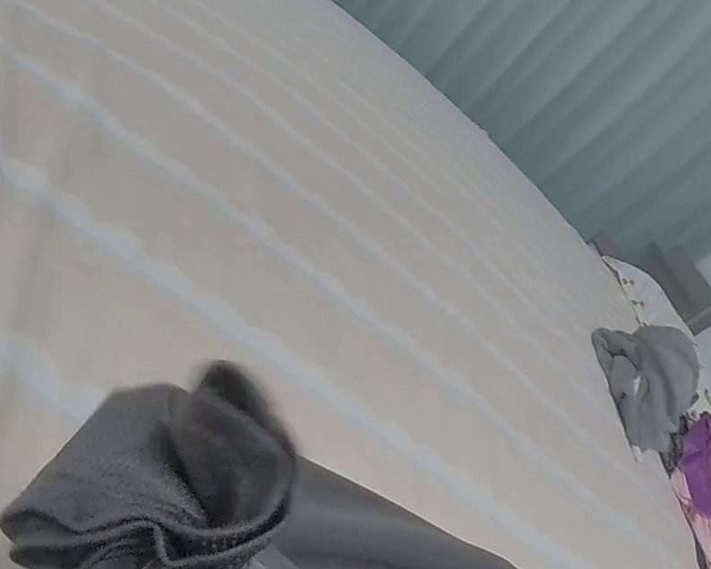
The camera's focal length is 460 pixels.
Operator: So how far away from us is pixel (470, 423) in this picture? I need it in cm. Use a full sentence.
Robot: Pixel (470, 423) has a depth from the camera of 31.1 cm.
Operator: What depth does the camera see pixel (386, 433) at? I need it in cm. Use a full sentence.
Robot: Pixel (386, 433) sits 24.4 cm from the camera.
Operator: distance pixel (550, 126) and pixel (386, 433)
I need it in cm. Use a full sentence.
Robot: Pixel (550, 126) and pixel (386, 433) sit about 162.1 cm from each other.
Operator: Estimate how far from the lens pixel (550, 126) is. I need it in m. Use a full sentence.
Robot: The camera sees pixel (550, 126) at a depth of 1.589 m.
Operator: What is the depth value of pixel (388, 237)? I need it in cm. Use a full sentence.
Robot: The camera sees pixel (388, 237) at a depth of 38.6 cm.
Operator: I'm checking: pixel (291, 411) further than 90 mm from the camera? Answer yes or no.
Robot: Yes
